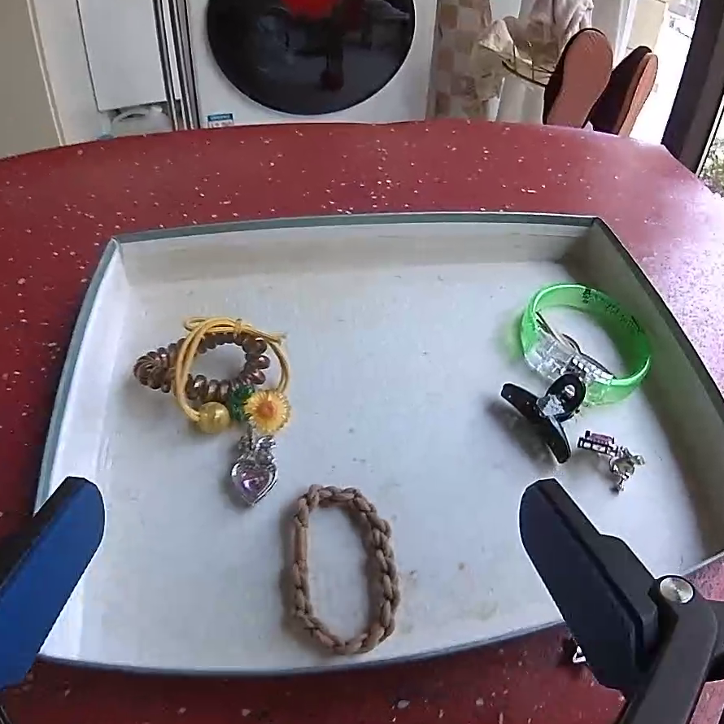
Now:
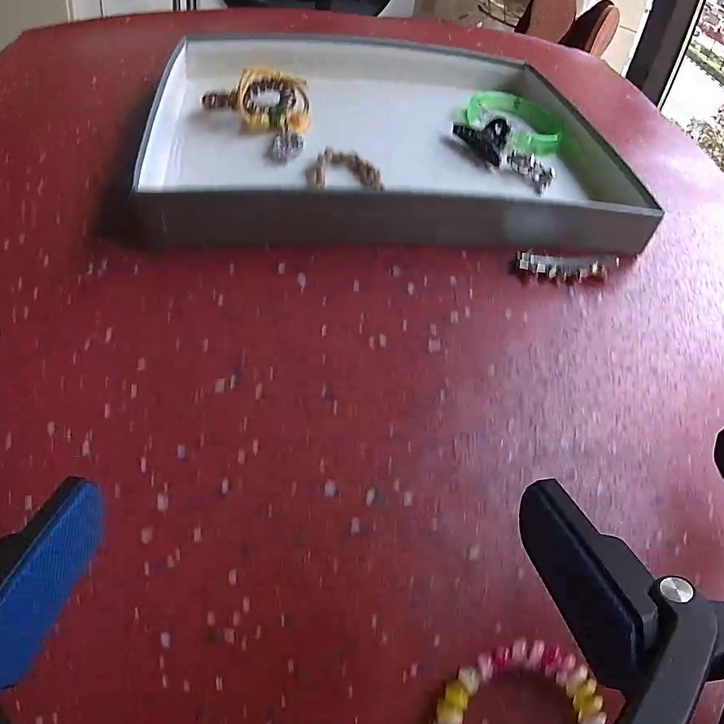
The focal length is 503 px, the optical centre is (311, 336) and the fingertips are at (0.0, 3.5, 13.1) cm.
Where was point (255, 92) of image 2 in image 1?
[210, 352]
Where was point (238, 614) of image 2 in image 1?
out of view
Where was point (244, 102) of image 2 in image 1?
[189, 385]
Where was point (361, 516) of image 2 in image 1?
out of view
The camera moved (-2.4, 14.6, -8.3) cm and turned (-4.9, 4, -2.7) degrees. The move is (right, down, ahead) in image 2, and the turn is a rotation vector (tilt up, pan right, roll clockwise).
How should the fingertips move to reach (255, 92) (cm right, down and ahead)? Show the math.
Match in image 1: (210, 352)
Lens distortion: too large to triangulate
Depth by eye ≈ 30.9 cm
Right of the camera ≈ -3.7 cm
Down from the camera ≈ -16.5 cm
From the fingertips = (right, down, depth) − fingertips = (-3.7, -16.5, 30.9) − (0.0, 3.5, 13.1) = (-3.7, -20.0, 17.8) cm
Would closing now pinch that exact spot? no
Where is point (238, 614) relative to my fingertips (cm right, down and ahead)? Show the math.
Match in image 1: out of view, so can't triangulate
Depth by eye ≈ 13.8 cm
Right of the camera ≈ -2.3 cm
Down from the camera ≈ 8.6 cm
From the fingertips = (right, down, depth) − fingertips = (-2.3, 8.6, 13.8) − (0.0, 3.5, 13.1) = (-2.3, 5.1, 0.7) cm
Would closing now pinch that exact spot? no
